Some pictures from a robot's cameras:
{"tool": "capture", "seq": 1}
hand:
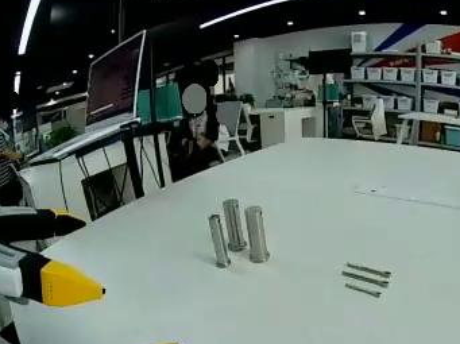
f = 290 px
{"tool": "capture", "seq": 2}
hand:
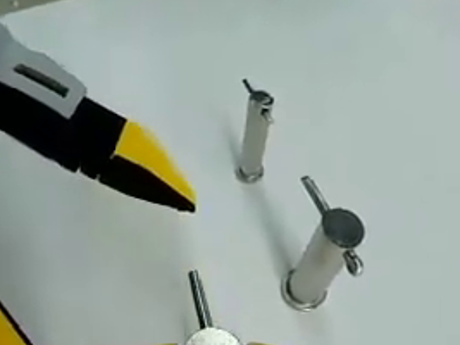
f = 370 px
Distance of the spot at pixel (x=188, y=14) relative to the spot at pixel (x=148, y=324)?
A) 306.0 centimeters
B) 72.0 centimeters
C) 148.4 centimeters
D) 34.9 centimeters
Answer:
D)
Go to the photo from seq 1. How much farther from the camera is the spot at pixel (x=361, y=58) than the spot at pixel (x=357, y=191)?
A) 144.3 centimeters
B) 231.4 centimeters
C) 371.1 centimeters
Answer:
C)
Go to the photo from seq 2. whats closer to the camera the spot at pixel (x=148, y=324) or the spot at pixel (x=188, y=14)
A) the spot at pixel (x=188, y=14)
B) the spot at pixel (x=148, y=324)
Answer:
B)
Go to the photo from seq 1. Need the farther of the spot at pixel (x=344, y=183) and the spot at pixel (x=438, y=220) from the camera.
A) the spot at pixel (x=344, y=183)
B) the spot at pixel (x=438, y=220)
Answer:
A)
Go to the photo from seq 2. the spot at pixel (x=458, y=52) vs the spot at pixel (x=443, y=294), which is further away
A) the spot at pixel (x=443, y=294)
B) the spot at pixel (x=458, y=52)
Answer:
B)
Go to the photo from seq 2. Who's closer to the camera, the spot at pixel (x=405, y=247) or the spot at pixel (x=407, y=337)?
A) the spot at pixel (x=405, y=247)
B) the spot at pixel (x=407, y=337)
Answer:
B)
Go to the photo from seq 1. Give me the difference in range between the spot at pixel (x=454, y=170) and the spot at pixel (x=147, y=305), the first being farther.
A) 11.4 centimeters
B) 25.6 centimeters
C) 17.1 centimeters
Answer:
B)
